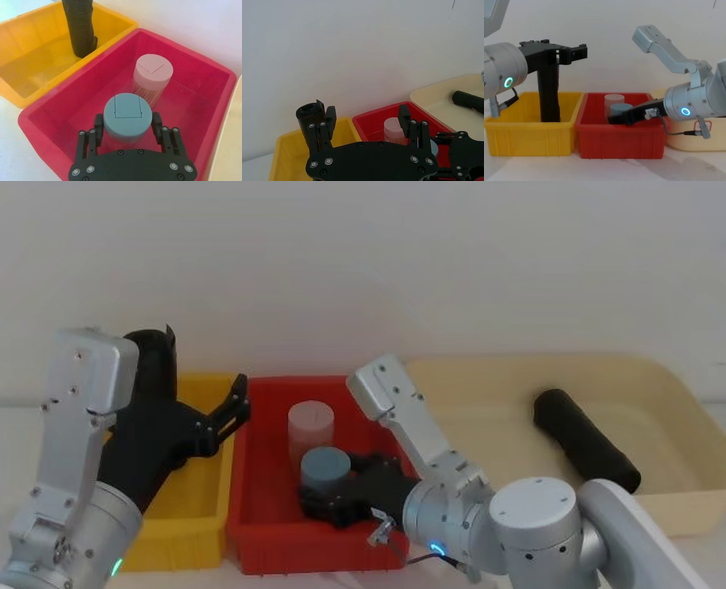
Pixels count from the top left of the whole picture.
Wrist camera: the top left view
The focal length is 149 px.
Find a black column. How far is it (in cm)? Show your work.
Position in the image: (80, 26)
Edges: (68, 29), (92, 26)
Size in pixels = sqrt((92 - 68)**2 + (29 - 26)**2) = 24 px
Actual size ~ 4.3 cm
Depth = focal length * actual size / size in pixels = 149 * 4.3 / 24 = 26.7 cm
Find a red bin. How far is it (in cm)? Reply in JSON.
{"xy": [45, 113], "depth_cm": 17.4}
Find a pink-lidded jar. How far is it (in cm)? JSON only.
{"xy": [153, 73], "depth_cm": 18.3}
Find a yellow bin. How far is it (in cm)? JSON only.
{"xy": [22, 42], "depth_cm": 28.8}
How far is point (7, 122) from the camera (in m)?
0.221
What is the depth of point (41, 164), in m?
0.195
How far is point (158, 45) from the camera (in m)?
0.254
